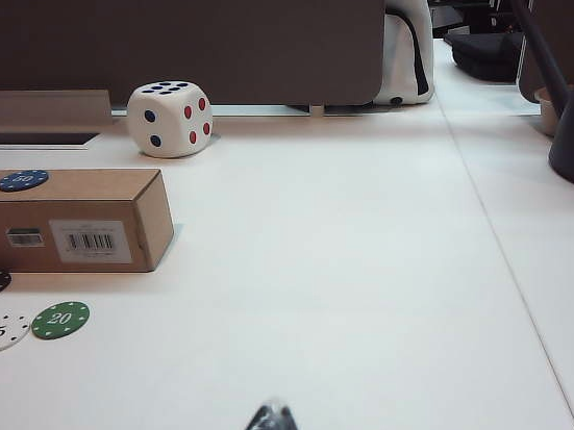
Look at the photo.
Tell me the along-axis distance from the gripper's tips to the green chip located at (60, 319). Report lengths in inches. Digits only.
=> 8
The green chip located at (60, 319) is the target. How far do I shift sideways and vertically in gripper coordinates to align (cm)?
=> 18 left and 16 down
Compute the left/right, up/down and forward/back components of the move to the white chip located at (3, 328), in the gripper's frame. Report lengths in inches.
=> 9 left, 6 down and 7 forward
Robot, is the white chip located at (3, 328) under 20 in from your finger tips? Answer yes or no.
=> Yes
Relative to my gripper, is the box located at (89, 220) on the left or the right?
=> left
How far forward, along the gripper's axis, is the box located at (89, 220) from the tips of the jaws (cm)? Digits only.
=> 26
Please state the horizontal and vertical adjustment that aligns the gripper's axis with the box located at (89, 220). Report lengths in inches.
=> 7 left and 4 down
